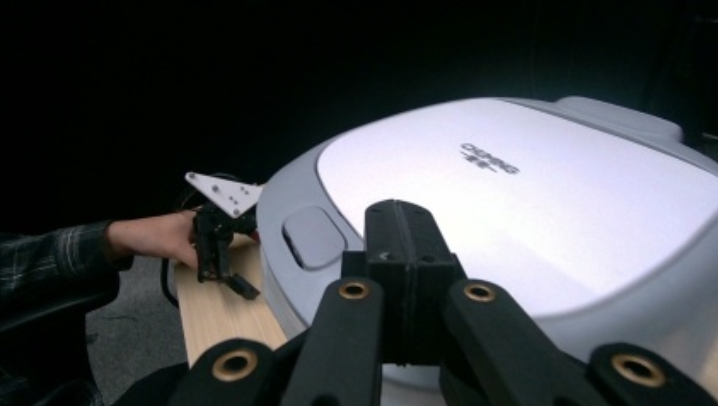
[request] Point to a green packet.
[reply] There isn't a green packet in this view.
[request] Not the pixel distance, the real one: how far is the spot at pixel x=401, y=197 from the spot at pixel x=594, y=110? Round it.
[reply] 6in
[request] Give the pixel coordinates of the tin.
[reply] No tin in view, so I can't say.
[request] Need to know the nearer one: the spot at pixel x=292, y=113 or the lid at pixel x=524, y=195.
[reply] the lid at pixel x=524, y=195
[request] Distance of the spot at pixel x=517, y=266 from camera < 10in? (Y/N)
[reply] Y
